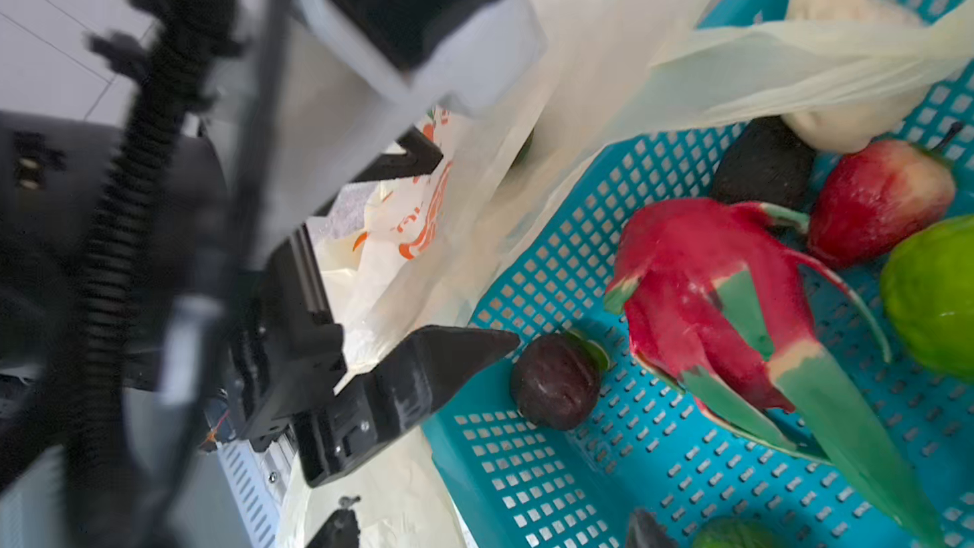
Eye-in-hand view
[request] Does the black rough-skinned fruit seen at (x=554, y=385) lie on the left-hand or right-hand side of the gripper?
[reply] right
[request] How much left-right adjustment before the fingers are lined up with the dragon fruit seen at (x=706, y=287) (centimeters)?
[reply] 10.0 cm to the right
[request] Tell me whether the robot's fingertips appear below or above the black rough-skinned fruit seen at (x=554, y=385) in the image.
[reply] below
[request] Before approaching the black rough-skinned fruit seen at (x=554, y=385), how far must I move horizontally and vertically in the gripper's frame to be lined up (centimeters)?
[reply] 3.3 cm to the right, 10.3 cm down
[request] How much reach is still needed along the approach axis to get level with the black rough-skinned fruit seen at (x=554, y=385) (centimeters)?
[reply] around 16.4 cm
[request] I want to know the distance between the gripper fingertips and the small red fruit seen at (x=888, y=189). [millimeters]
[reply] around 267 mm
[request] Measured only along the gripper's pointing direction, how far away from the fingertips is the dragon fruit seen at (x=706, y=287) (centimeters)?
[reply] around 13.2 cm
